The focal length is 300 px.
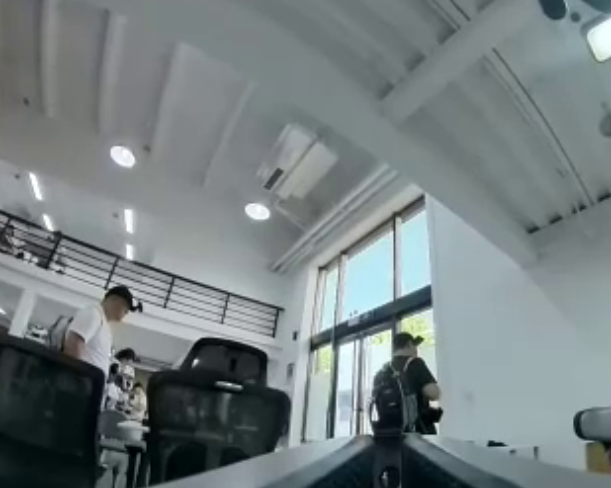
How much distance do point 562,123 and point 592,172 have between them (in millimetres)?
620

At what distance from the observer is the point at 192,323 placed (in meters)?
6.129

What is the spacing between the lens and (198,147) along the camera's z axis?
6.362 m

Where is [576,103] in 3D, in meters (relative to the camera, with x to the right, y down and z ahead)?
(1.569, -0.952, 1.302)

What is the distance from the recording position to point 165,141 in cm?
629.1

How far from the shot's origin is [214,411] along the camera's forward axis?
97.5 centimetres

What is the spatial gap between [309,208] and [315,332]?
2634mm

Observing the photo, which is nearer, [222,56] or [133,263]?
[222,56]

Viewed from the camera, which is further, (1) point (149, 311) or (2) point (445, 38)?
(1) point (149, 311)

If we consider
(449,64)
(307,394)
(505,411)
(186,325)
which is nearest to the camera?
(449,64)

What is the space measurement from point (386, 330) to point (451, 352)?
1.570 meters

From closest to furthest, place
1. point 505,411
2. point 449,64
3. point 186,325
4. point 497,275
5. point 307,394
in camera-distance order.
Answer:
point 449,64
point 505,411
point 497,275
point 307,394
point 186,325

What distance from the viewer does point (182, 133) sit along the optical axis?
20.092 feet

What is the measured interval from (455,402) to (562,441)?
112.6 centimetres

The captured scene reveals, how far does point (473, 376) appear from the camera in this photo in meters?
2.387

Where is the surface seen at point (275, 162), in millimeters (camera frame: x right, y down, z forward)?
(-524, -1381, 5217)

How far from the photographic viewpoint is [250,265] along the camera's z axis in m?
7.283

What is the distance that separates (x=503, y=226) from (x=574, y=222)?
809mm

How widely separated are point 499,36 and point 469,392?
2.849 metres

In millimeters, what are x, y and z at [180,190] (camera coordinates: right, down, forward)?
(-2855, -1242, 6969)

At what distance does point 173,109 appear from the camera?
5.698m

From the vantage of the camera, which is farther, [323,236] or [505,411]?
[323,236]

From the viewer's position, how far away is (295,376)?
541.7cm
